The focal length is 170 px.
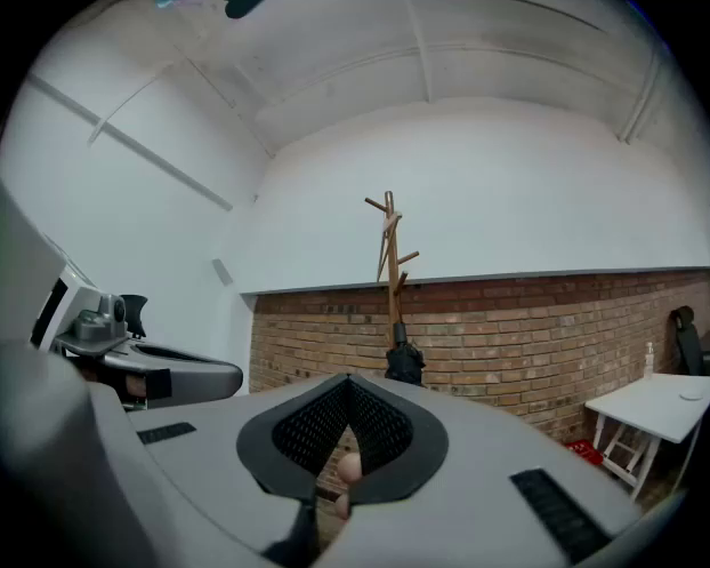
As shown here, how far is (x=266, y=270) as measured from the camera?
113.0 cm

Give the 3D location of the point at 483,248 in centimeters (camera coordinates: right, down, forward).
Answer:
(58.5, -16.4, 67.4)

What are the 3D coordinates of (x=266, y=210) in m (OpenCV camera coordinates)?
(-0.770, -0.639, 1.351)

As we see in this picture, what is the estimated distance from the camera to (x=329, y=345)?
97.2 centimetres

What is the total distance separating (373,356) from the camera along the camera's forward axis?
2.832ft

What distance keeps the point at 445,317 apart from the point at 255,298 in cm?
139.2

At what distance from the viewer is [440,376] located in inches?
28.17

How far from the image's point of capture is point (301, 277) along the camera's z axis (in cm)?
99.1

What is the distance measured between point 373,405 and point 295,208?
136.4 cm

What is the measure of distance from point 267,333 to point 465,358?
4.151 ft

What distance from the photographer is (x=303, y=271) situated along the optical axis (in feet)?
3.276

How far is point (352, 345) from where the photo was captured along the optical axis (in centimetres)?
92.3

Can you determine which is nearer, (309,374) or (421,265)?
(421,265)

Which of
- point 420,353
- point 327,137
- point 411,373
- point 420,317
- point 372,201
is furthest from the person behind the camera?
point 327,137

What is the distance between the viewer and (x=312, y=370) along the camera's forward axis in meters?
0.968

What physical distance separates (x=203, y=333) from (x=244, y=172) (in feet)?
4.916

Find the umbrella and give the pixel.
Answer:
[404,364]

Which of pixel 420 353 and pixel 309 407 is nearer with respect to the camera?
pixel 309 407
